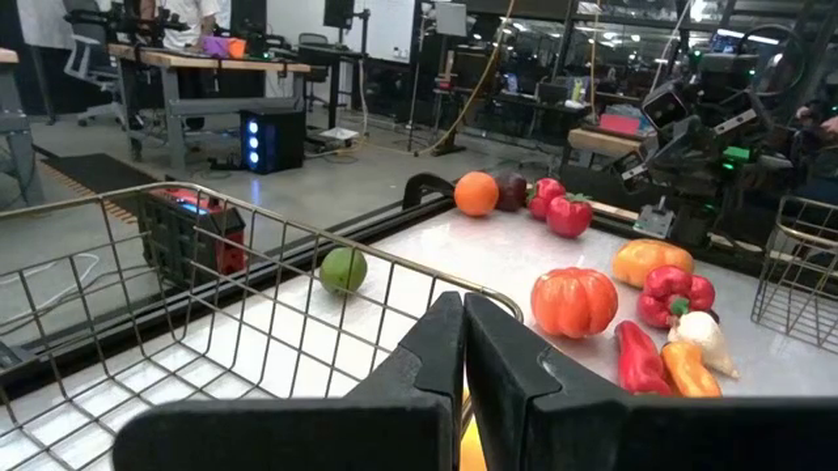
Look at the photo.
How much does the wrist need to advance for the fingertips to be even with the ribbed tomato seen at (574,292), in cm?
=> Something like 24.7 centimetres.
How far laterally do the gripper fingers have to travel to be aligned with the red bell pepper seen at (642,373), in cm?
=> Should be 16.0 centimetres to the right.
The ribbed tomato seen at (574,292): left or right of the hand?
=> The answer is right.
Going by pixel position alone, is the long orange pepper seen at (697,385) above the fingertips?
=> No.
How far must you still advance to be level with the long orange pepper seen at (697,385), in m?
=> 0.169 metres or so.
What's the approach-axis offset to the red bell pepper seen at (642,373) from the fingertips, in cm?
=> About 17.7 centimetres, forward only.
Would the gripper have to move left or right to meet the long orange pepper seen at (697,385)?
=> I'd say right.
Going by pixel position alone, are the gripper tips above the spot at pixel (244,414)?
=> Yes.
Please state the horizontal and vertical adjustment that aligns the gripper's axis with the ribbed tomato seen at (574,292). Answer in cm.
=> Go 12.5 centimetres to the right and 12.0 centimetres down.
